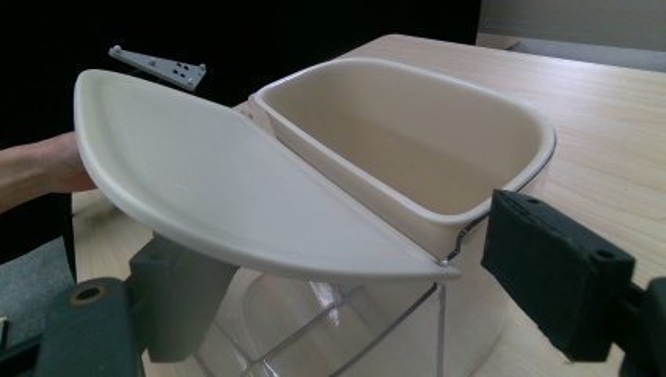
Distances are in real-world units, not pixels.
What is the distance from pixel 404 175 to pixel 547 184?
0.472 feet

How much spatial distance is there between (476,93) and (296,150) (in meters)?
0.089

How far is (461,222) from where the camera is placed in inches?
3.68

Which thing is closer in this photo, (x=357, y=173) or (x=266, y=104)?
(x=357, y=173)

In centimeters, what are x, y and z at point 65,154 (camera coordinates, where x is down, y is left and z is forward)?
(-3.1, 24.8, 31.5)

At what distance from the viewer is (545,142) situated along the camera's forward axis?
4.63 inches

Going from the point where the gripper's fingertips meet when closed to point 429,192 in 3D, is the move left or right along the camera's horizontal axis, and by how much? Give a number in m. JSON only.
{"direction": "right", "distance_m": 0.052}

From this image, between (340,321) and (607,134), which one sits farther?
(607,134)

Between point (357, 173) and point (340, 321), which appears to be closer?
point (357, 173)

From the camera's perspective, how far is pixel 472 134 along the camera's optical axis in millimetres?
167

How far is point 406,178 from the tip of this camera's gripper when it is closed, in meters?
0.125

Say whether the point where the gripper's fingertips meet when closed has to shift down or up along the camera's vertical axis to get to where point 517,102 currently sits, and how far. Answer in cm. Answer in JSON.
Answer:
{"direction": "up", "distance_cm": 4.1}

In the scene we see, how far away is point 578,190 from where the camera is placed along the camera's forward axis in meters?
0.272

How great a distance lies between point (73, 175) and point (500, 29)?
5.797 feet

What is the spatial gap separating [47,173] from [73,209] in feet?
0.381

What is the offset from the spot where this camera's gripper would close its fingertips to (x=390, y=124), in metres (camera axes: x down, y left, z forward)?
(-0.047, -0.028, 0.106)

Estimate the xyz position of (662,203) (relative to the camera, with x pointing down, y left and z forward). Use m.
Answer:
(0.011, -0.241, 0.248)

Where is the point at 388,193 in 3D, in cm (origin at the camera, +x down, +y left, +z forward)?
(0.2, -1.8, 10.7)

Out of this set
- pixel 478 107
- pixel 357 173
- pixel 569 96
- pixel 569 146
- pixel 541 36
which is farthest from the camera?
pixel 541 36

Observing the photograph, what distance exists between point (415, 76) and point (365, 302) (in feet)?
0.496

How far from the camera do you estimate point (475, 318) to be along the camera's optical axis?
14.3 cm

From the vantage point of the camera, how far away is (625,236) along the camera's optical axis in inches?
9.19

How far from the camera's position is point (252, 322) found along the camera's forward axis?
0.243 metres

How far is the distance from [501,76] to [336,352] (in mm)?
404

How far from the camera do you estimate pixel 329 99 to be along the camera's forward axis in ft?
0.752

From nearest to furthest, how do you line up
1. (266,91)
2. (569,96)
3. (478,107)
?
(478,107)
(266,91)
(569,96)

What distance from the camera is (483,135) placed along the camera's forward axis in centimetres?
16.1
